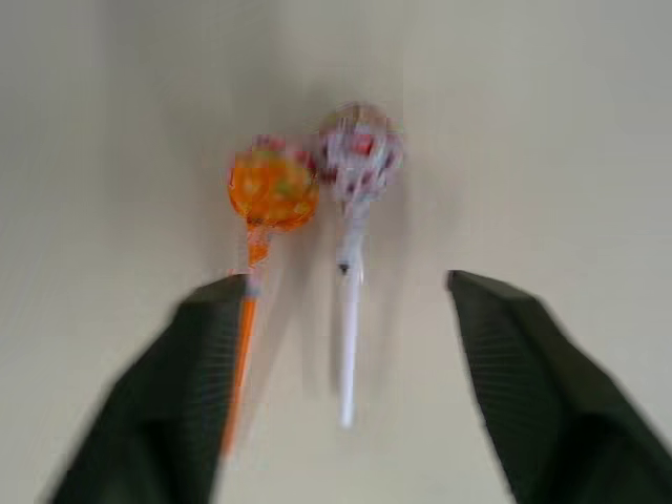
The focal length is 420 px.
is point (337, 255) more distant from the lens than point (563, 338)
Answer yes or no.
yes
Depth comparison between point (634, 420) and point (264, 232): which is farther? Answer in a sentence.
It would be point (264, 232).
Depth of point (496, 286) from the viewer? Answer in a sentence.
The camera is 86 mm from point (496, 286).
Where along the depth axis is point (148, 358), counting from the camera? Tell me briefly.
Somewhere near 72 mm.
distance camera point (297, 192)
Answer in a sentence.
It's 116 mm away.
